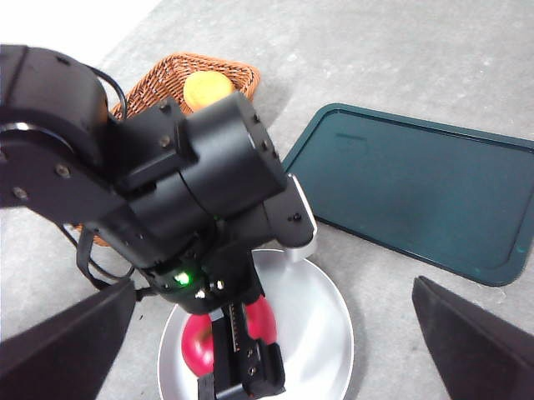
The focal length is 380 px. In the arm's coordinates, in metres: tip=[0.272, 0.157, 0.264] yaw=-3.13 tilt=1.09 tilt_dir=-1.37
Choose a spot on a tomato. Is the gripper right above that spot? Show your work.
Tomato: pixel (200, 345)
Spot straight below the gripper: below the image
Offset right in the image ≈ -0.120 m
Offset up in the image ≈ 0.046 m
Image right, in the arm's axes = (cos(yaw), sin(yaw)) = (cos(-3.13), sin(-3.13)) = (-1.000, -0.012)
Image up, in the arm's axes = (-sin(yaw), cos(yaw)) = (0.012, -1.000)
Move = offset right × image right + offset up × image up = -0.120 × (-1.000, -0.012) + 0.046 × (0.012, -1.000) = (0.121, -0.045) m
Goal = tip + move = (0.272, 0.157) + (0.121, -0.045) = (0.393, 0.112) m
Length of the move = √(0.121² + (-0.045)²) = 0.129 m
Lined up (within 0.02 m)? 0.129 ≥ 0.02, so no
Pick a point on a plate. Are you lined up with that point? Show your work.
Plate: pixel (322, 326)
Spot straight below the gripper: below the image
Offset right in the image ≈ -0.032 m
Offset up in the image ≈ 0.071 m
Image right, in the arm's axes = (cos(yaw), sin(yaw)) = (cos(-3.13), sin(-3.13)) = (-1.000, -0.012)
Image up, in the arm's axes = (-sin(yaw), cos(yaw)) = (0.012, -1.000)
Move = offset right × image right + offset up × image up = -0.032 × (-1.000, -0.012) + 0.071 × (0.012, -1.000) = (0.033, -0.071) m
Goal = tip + move = (0.272, 0.157) + (0.033, -0.071) = (0.305, 0.086) m
Length of the move = √(0.033² + (-0.071)²) = 0.078 m
Lined up (within 0.02 m)? 0.078 ≥ 0.02, so no
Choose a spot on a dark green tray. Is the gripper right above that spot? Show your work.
Dark green tray: pixel (416, 188)
Spot straight below the gripper: below the image
Offset right in the image ≈ 0.078 m
Offset up in the image ≈ 0.200 m
Image right, in the arm's axes = (cos(yaw), sin(yaw)) = (cos(-3.13), sin(-3.13)) = (-1.000, -0.012)
Image up, in the arm's axes = (-sin(yaw), cos(yaw)) = (0.012, -1.000)
Move = offset right × image right + offset up × image up = 0.078 × (-1.000, -0.012) + 0.200 × (0.012, -1.000) = (-0.076, -0.201) m
Goal = tip + move = (0.272, 0.157) + (-0.076, -0.201) = (0.196, -0.044) m
Length of the move = √((-0.076)² + (-0.201)²) = 0.215 m
Lined up (within 0.02 m)? 0.215 ≥ 0.02, so no
